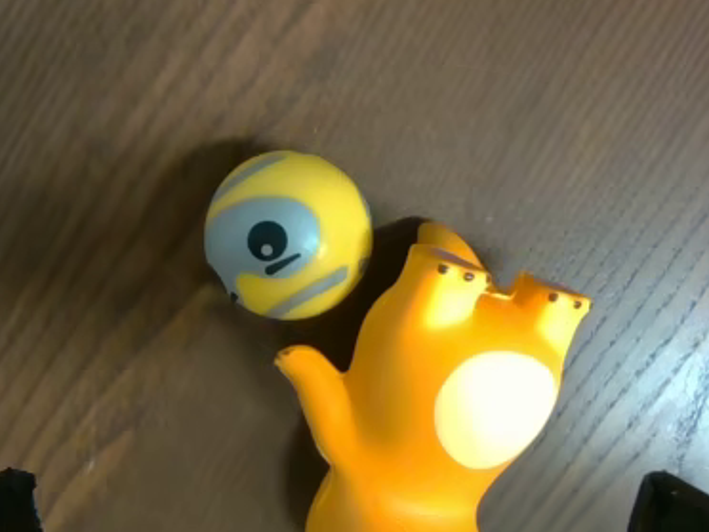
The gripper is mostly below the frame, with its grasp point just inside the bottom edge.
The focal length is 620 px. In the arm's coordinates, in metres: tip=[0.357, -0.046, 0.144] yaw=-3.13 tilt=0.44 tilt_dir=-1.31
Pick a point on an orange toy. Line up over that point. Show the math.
Orange toy: pixel (424, 420)
Where the gripper would land: (358, 384)
Error right in the picture: about 0.020 m
Error up in the picture: about -0.007 m
Picture right, in the arm's axes = (cos(yaw), sin(yaw)) = (cos(-3.13), sin(-3.13)) = (-1.000, -0.012)
Picture up, in the arm's axes = (-sin(yaw), cos(yaw)) = (0.012, -1.000)
Move = error right * picture right + error up * picture up = 0.020 * (-1.000, -0.012) + (-0.007) * (0.012, -1.000) = (-0.020, 0.007) m
New position = tip + move = (0.357, -0.046) + (-0.020, 0.007) = (0.337, -0.039) m
Length of the move = sqrt((-0.020)^2 + 0.007^2) = 0.021 m
Already lined up (within 0.02 m)? 0.021 >= 0.02, so no
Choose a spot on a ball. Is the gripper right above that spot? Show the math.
Ball: pixel (288, 218)
Where the gripper would land: (358, 384)
Error right in the picture: about -0.022 m
Error up in the picture: about 0.052 m
Picture right, in the arm's axes = (cos(yaw), sin(yaw)) = (cos(-3.13), sin(-3.13)) = (-1.000, -0.012)
Picture up, in the arm's axes = (-sin(yaw), cos(yaw)) = (0.012, -1.000)
Move = error right * picture right + error up * picture up = -0.022 * (-1.000, -0.012) + 0.052 * (0.012, -1.000) = (0.023, -0.052) m
New position = tip + move = (0.357, -0.046) + (0.023, -0.052) = (0.380, -0.098) m
Length of the move = sqrt(0.023^2 + (-0.052)^2) = 0.057 m
Lined up (within 0.02 m)? 0.057 >= 0.02, so no
